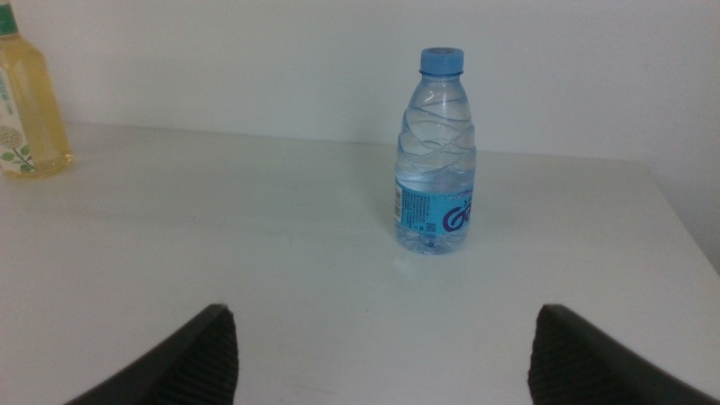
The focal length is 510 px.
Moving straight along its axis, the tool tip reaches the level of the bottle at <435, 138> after 10.7 in.
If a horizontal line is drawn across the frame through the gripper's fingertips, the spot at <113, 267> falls above it.
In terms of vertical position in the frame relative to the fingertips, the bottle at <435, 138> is further up.
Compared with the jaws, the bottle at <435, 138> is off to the right.
